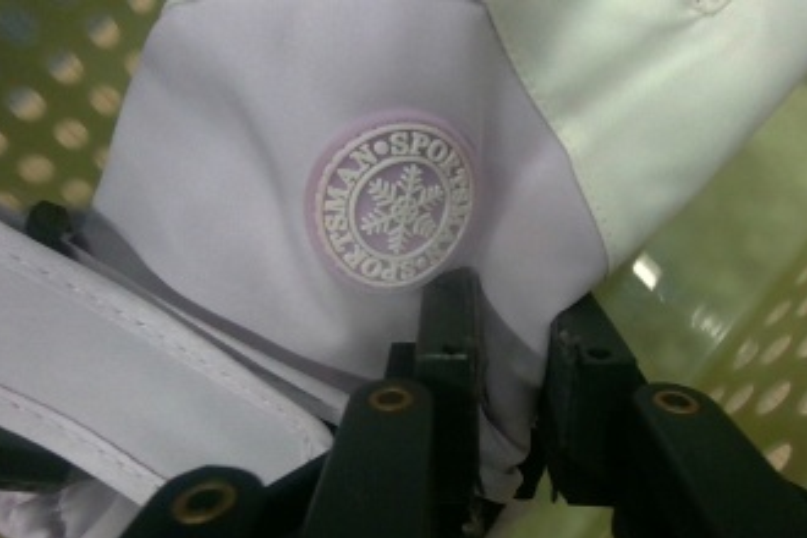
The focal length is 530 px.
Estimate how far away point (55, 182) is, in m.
0.167
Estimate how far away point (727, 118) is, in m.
0.084
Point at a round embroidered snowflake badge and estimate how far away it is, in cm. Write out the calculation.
Location: (394, 206)
Edges: (328, 253), (461, 153)
Size in pixels = √((461 - 328)² + (253 - 153)²) = 166 px
Physical size ≈ 2.6 cm
Depth = focal length · physical size / size in pixels = 530 · 2.6 / 166 = 8.3 cm
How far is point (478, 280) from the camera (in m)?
0.094
